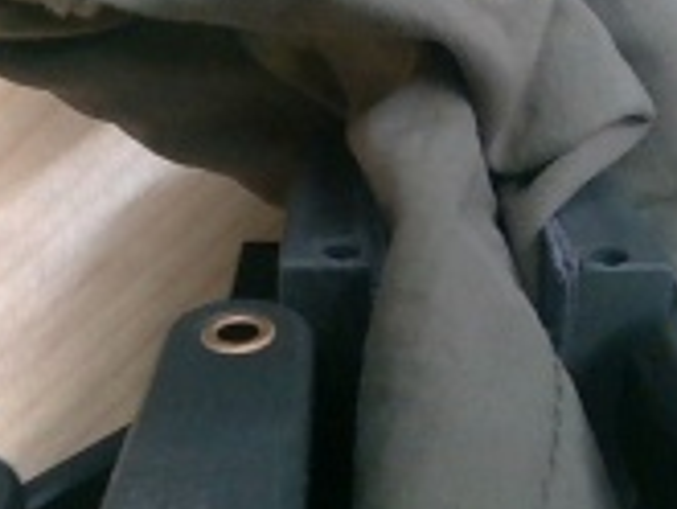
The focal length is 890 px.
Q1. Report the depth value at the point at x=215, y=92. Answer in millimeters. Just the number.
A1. 101

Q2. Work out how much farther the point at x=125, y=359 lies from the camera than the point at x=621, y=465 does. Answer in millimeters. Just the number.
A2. 72

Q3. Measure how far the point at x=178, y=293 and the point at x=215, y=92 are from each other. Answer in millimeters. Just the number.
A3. 65

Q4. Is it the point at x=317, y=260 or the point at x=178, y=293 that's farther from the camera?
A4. point at x=178, y=293

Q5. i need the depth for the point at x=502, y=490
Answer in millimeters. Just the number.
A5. 68

